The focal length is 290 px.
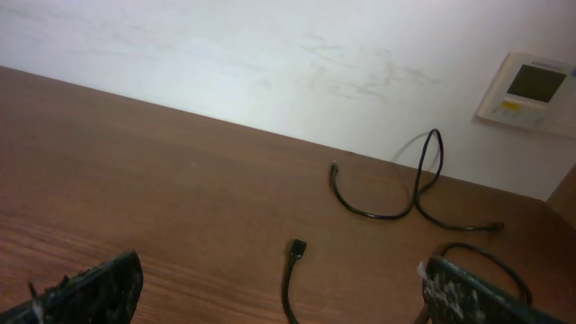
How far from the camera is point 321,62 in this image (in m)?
0.560

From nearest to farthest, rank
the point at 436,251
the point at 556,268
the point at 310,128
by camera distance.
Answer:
the point at 436,251, the point at 556,268, the point at 310,128

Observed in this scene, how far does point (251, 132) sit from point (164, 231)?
32.2 centimetres

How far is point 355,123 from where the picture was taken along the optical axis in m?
0.608

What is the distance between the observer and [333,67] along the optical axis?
0.562 m

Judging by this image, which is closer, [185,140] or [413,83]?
[185,140]

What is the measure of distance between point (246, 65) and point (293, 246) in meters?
0.385

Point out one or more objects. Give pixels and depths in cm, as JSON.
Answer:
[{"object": "wall panel", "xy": [531, 89], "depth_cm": 52.7}]

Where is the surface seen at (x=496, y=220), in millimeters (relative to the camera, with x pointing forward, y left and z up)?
(518, -378, -105)

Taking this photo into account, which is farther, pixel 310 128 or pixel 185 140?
pixel 310 128

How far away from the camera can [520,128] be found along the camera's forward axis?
571 mm

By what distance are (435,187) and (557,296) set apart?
0.787ft

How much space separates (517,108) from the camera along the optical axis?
1.787ft

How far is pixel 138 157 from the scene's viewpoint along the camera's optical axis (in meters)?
0.442

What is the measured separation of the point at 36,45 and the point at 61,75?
69mm

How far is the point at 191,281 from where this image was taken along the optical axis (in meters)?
0.280

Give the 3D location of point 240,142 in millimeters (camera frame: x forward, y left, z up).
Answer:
(559, 85, 36)

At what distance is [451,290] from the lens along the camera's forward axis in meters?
0.079
